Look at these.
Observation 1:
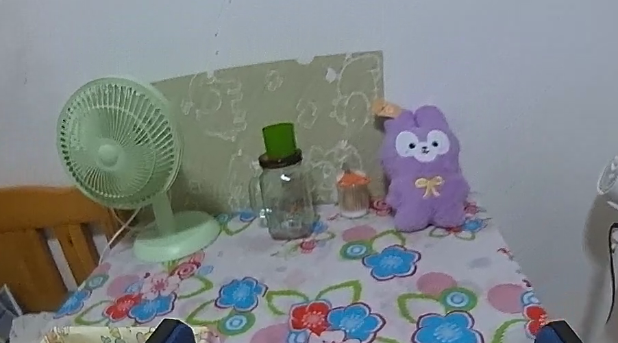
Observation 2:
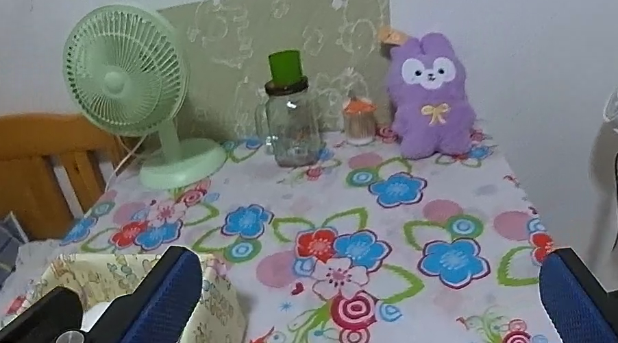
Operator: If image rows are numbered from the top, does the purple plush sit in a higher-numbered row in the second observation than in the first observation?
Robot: no
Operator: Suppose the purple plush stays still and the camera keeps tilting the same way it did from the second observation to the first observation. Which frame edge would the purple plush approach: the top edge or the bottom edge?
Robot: the bottom edge
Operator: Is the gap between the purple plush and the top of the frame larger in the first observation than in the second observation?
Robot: yes
